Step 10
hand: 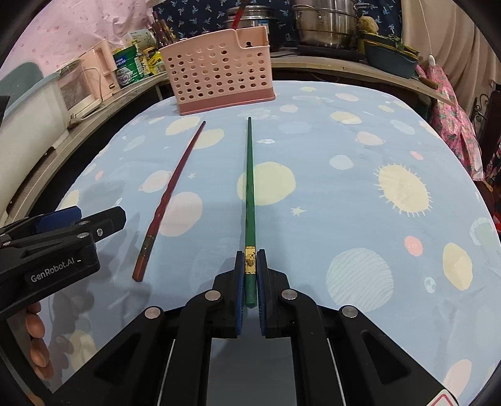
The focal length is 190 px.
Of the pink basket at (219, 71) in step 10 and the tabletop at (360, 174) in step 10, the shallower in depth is the tabletop.
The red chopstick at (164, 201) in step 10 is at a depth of 0.174 metres.
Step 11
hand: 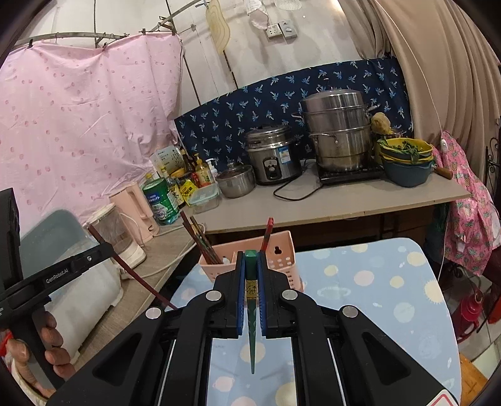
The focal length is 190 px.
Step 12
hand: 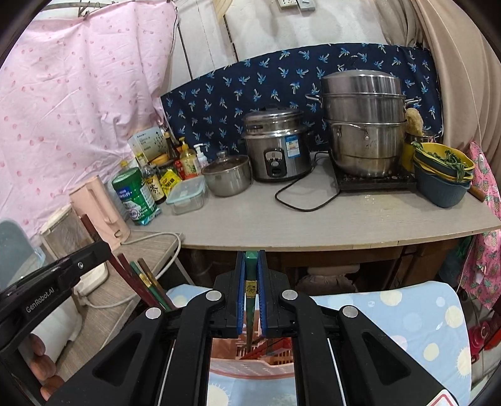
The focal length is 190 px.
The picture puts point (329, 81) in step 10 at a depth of 0.532 metres.
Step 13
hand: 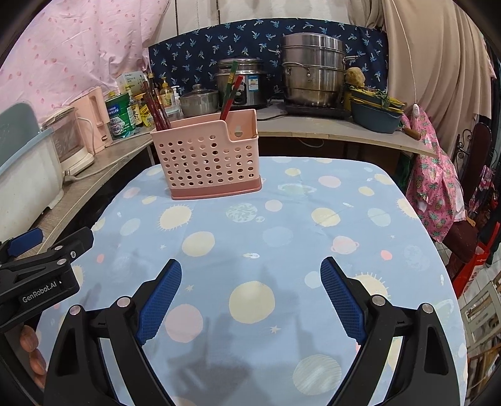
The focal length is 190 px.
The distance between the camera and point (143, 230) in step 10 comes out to 0.158 metres.
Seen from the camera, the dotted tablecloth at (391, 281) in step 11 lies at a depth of 0.312 metres.
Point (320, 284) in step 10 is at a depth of 0.110 metres.
